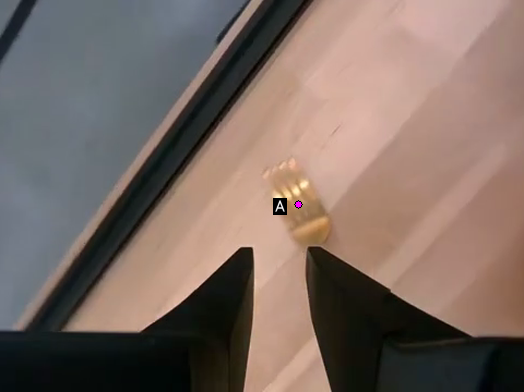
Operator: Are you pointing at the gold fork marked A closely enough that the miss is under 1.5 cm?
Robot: No
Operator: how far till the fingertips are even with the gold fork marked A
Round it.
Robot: About 13 cm
